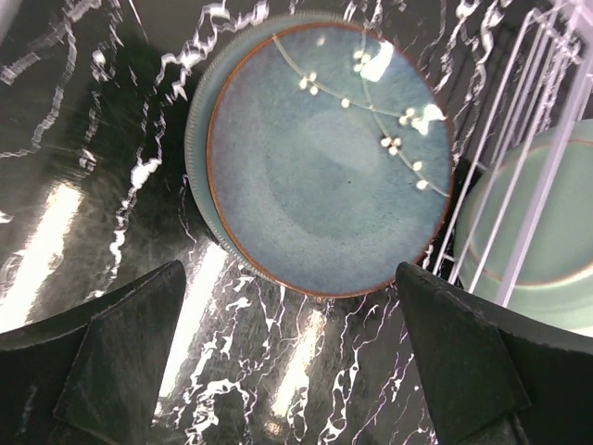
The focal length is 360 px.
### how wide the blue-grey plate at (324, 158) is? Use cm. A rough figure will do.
23

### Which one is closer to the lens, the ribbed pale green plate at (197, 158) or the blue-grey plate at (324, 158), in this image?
ribbed pale green plate

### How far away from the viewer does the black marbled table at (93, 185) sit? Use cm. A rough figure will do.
26

